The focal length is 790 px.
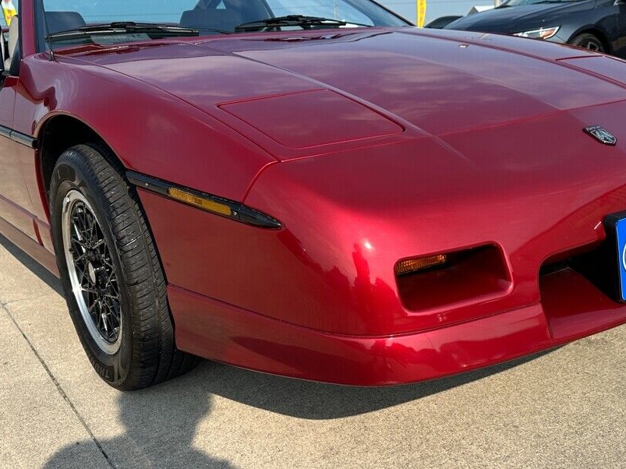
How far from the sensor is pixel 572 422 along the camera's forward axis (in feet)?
6.26

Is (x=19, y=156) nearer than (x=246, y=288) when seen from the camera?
No

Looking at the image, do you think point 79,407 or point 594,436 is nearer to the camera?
point 594,436

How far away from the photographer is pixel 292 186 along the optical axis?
1597 mm

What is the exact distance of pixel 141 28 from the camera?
279cm

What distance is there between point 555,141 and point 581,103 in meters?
0.26

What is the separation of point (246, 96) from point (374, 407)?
2.85ft

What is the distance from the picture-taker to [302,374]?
5.53 ft

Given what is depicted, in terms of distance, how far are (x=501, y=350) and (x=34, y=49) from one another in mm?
1906

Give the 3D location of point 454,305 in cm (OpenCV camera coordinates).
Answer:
(29, 14, 158)

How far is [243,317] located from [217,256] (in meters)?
0.15

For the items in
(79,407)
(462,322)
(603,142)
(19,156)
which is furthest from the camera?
(19,156)

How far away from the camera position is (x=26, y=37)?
273cm

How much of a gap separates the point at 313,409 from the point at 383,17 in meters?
1.83

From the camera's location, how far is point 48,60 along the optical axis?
254 centimetres

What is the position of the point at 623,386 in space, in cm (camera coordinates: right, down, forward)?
(82, 40, 206)

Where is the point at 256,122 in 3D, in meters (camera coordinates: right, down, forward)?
(-0.13, -0.25, 1.79)

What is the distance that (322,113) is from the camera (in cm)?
187

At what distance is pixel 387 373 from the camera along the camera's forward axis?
5.12 ft

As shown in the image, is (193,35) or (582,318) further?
(193,35)

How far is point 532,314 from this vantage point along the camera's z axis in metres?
1.64

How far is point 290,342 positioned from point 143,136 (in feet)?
2.12

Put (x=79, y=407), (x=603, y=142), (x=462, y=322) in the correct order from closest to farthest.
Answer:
1. (x=462, y=322)
2. (x=603, y=142)
3. (x=79, y=407)
